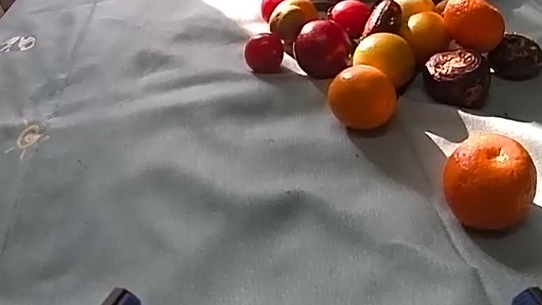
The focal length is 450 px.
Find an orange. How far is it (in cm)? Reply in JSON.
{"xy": [490, 174], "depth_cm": 18.9}
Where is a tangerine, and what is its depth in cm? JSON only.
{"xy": [473, 21], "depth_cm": 27.9}
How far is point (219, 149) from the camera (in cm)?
26.3
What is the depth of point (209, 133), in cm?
27.4
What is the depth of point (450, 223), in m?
0.212
